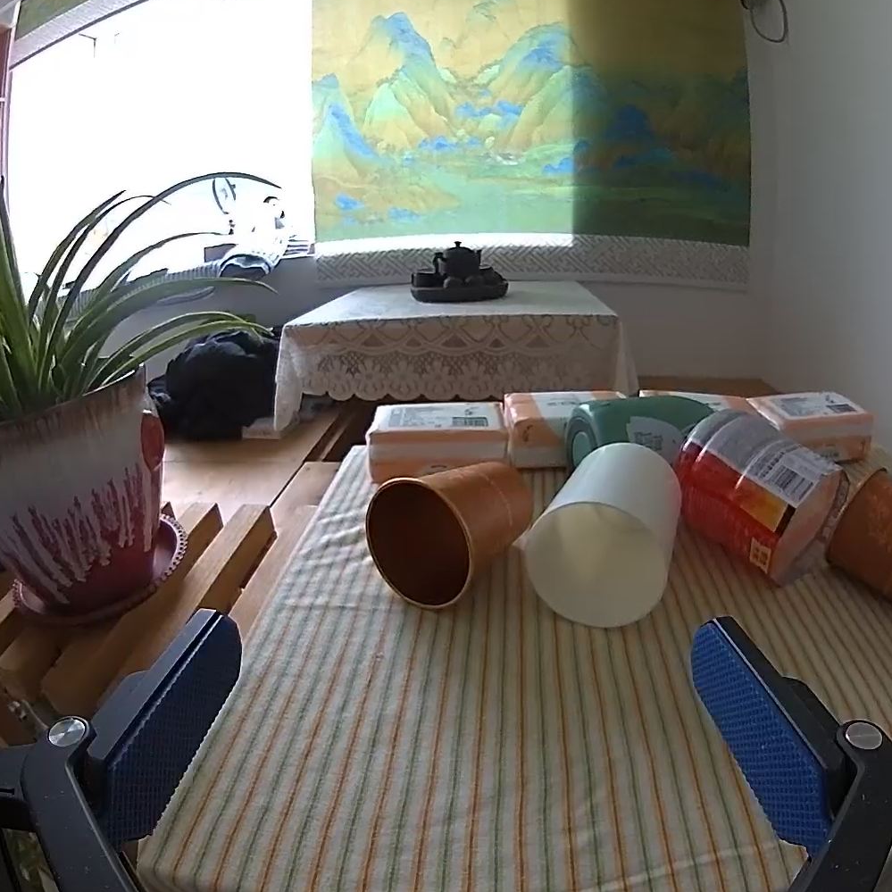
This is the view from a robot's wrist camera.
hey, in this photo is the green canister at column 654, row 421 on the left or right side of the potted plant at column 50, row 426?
right
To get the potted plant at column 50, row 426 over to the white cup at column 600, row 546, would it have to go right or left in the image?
right
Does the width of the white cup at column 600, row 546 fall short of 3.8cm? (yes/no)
no
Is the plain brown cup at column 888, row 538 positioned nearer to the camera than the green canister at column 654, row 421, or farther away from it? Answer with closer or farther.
closer
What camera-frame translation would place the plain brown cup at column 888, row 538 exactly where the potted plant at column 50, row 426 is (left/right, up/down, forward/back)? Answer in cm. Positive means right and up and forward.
-47.8, 6.5, -1.4
